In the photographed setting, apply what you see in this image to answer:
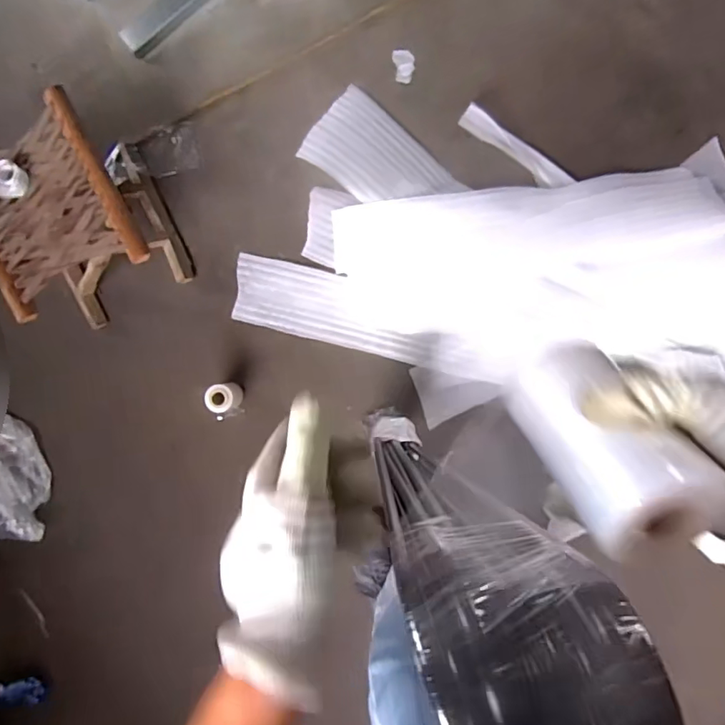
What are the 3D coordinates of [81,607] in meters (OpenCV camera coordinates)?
(-0.624, 0.542, 1.148)

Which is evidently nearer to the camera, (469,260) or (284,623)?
(284,623)

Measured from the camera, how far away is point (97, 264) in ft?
3.099

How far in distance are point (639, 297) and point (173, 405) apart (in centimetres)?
95.8

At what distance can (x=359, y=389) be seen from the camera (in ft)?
3.515

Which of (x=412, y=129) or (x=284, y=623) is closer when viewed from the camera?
(x=284, y=623)

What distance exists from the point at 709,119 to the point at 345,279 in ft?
2.530

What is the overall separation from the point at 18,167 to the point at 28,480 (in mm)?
629

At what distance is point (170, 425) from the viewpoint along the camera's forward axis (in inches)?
44.36

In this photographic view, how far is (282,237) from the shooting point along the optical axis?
1.076m

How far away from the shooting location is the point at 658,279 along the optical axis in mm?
1063

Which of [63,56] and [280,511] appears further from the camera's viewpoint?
[63,56]

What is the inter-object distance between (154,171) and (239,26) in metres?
0.341

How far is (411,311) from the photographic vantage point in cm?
106.1

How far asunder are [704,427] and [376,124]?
37.71 inches

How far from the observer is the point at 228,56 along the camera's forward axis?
1073 millimetres

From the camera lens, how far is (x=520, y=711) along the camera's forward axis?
213 millimetres

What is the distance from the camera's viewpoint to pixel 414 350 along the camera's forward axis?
1.059 meters

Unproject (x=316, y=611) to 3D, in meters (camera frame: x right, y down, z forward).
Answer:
(-0.021, 0.112, 0.240)

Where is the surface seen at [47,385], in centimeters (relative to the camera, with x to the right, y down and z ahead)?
(-64.9, 4.6, 105.8)

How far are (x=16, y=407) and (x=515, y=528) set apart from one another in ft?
3.541
